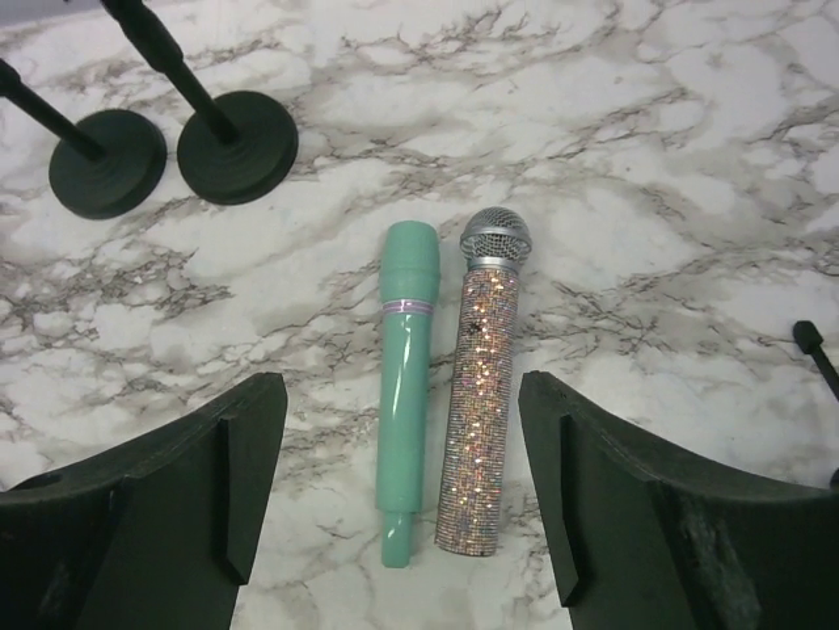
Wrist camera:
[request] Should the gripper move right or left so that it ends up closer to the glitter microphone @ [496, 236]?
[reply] right
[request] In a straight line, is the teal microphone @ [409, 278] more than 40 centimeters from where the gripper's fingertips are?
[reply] No
